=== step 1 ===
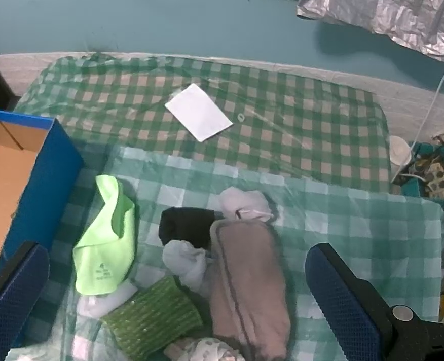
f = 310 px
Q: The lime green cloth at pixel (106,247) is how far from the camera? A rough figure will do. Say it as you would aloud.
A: thirty-nine centimetres
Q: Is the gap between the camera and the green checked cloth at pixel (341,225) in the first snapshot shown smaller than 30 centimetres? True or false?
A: false
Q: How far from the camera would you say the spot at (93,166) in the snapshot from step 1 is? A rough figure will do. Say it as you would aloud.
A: forty-four centimetres
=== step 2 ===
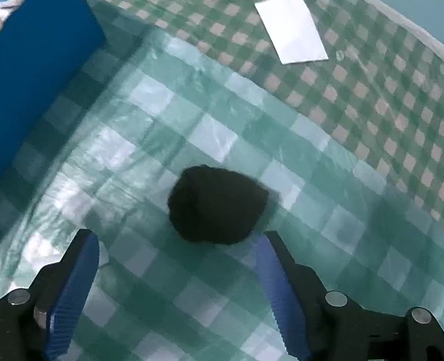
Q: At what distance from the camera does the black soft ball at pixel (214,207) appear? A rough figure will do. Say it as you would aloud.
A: twenty-one centimetres
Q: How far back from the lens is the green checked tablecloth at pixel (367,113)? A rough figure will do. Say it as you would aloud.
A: sixty-two centimetres
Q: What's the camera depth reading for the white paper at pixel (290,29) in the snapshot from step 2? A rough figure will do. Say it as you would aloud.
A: sixty-three centimetres
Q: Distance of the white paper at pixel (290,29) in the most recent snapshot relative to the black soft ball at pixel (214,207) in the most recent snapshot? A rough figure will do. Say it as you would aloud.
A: fifty-seven centimetres
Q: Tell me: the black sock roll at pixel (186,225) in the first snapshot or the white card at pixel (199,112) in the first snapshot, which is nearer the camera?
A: the black sock roll
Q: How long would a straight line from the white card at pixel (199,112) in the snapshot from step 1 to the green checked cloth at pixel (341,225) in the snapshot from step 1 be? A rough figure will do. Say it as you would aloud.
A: fifty-eight centimetres
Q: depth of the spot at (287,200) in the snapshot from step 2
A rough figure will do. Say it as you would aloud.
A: twenty-six centimetres
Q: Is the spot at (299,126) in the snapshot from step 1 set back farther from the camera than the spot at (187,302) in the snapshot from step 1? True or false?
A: true
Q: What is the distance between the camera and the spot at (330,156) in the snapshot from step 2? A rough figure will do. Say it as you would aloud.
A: twenty-six centimetres
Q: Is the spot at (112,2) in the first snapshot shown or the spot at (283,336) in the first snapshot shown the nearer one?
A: the spot at (283,336) in the first snapshot shown
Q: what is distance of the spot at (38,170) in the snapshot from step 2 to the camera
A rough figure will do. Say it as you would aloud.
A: twenty-five centimetres
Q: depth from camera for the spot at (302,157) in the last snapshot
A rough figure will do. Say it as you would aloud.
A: twenty-six centimetres
